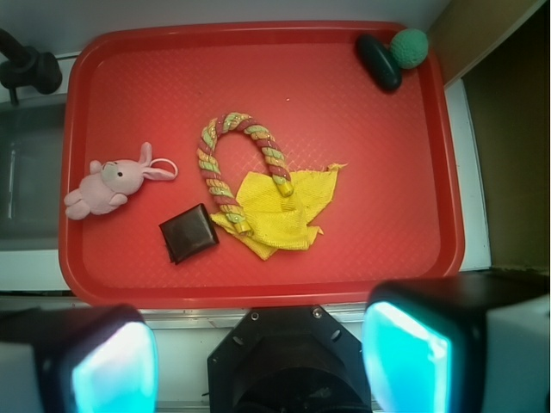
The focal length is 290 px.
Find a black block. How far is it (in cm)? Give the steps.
Pixel: (188, 232)
Edges: (166, 245), (212, 222)
Span in the image = √((212 − 166)² + (245 − 222)²) = 51 px
True span ≈ 5.0 cm
Depth = focal length × true span ÷ span in the image = 290 × 5.0 ÷ 51 = 28.4 cm
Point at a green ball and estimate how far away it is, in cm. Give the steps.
Pixel: (410, 46)
Edges: (394, 57), (427, 37)
Span in the image = √((427 − 394)² + (57 − 37)²) = 39 px
True span ≈ 3.8 cm
Depth = focal length × true span ÷ span in the image = 290 × 3.8 ÷ 39 = 28.3 cm
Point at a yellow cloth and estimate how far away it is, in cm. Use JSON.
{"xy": [288, 215], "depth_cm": 26.8}
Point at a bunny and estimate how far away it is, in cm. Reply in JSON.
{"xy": [116, 182], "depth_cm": 27.4}
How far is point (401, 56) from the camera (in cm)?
29.2
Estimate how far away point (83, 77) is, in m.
0.304
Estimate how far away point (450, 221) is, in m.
0.287
